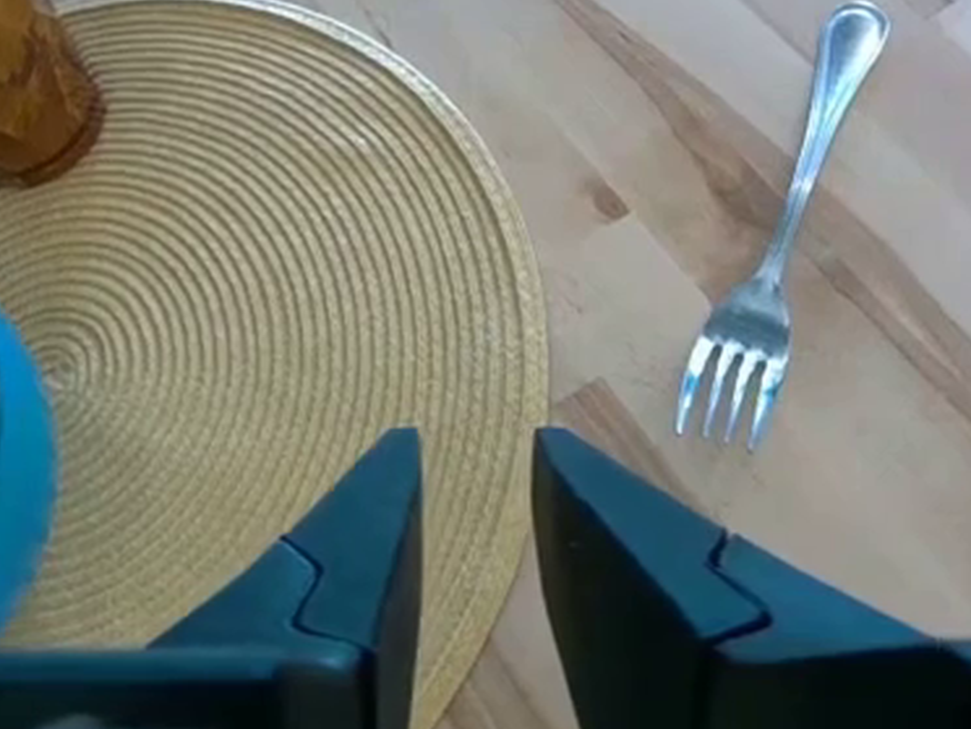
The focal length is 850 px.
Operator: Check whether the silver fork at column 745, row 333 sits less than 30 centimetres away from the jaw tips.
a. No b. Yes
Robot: b
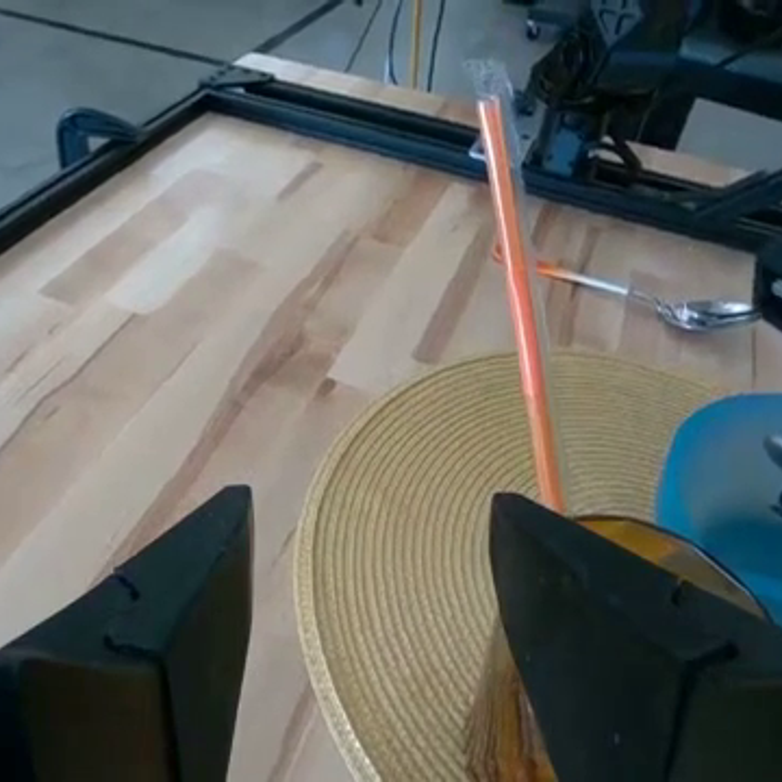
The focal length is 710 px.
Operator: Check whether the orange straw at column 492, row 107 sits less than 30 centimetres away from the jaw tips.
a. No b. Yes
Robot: b
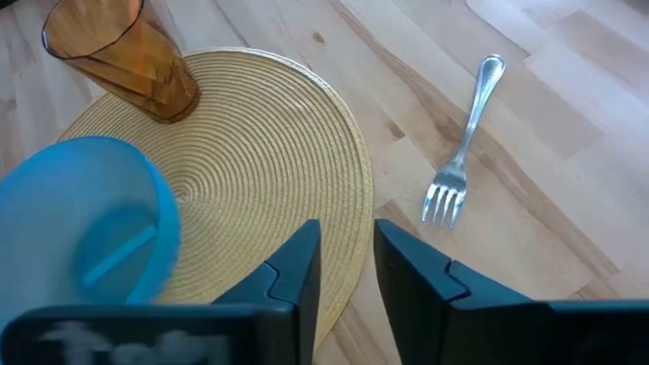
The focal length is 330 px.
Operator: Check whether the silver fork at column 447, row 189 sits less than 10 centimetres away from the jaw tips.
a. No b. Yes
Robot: a
